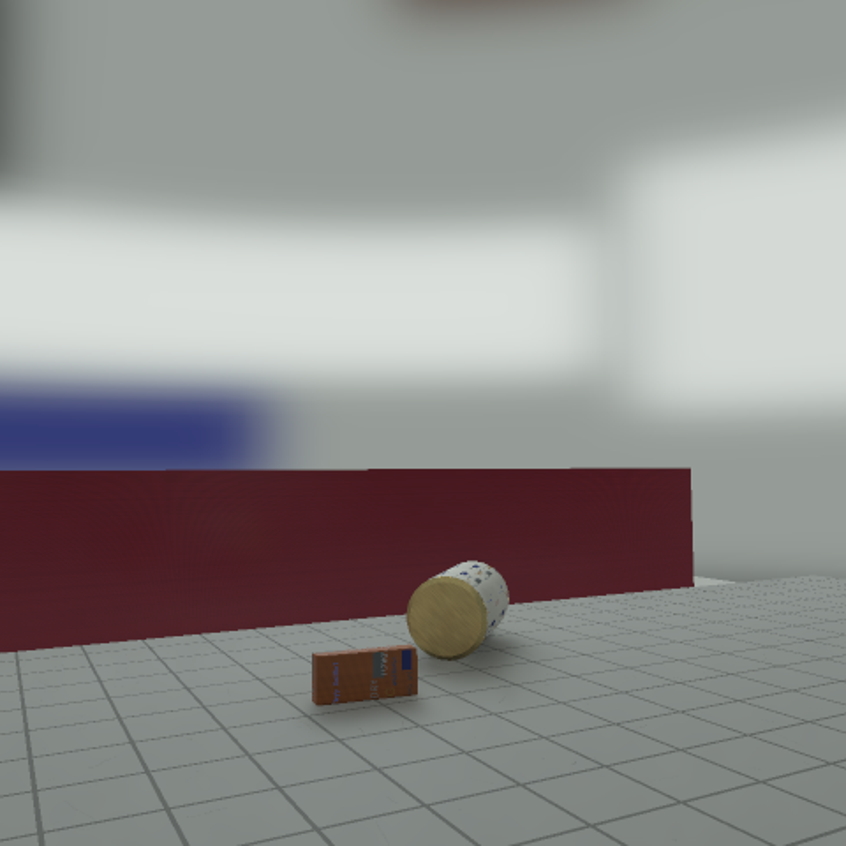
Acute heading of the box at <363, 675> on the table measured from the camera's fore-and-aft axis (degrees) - 69 deg
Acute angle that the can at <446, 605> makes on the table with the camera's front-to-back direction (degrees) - 14 deg
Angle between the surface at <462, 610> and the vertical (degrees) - 0 deg
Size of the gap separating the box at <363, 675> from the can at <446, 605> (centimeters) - 8.9 centimetres
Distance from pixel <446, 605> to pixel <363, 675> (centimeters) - 12.8 centimetres
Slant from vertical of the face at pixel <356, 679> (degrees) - 0 deg
